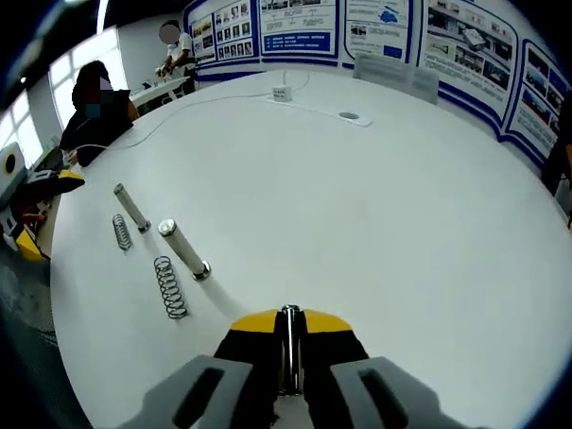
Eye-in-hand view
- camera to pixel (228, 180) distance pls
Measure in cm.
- Maybe 21.8 centimeters.
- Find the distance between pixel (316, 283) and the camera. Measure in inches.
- Its depth is about 5.3 inches.
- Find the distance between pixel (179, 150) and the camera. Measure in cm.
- 28.4 centimeters or so.
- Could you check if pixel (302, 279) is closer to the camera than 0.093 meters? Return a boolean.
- False
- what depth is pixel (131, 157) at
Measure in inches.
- It's about 11.8 inches away.
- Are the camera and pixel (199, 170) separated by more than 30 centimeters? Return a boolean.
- False
